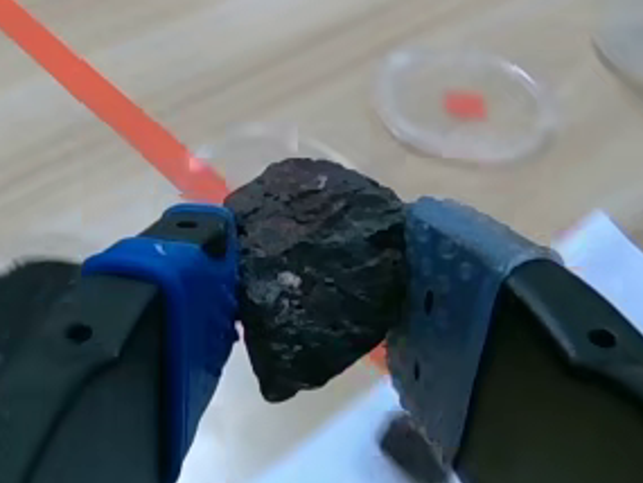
<question>What is the depth value of pixel <542, 188>?</question>
<answer>43.1 cm.</answer>
<question>What is the depth value of the dark lumpy mineral rock at <321, 274>?</question>
<answer>13.1 cm.</answer>
<question>What is the depth value of pixel <100, 68>?</question>
<answer>44.4 cm.</answer>
<question>What is the depth value of pixel <122, 84>?</question>
<answer>43.8 cm.</answer>
